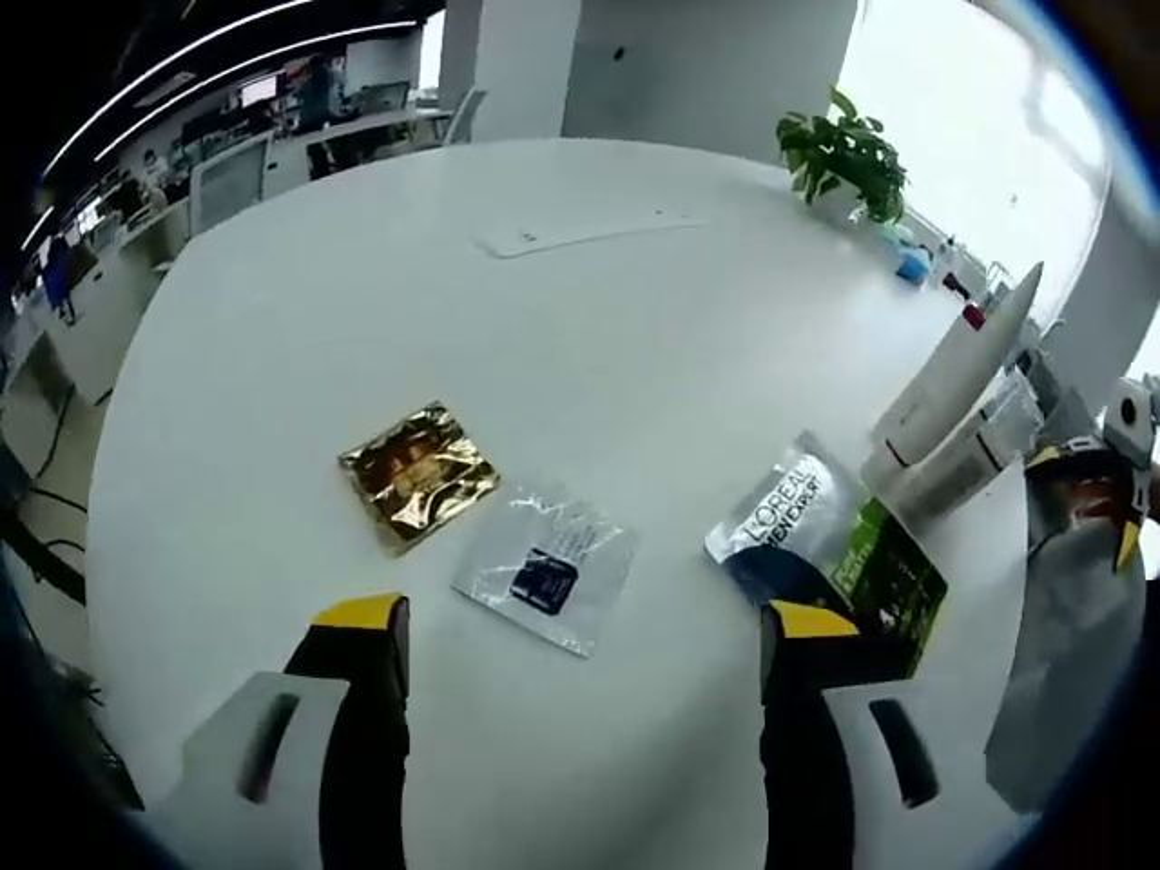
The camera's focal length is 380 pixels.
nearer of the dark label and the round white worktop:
The dark label.
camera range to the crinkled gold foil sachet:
16.9 cm.
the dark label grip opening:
2.2 cm.
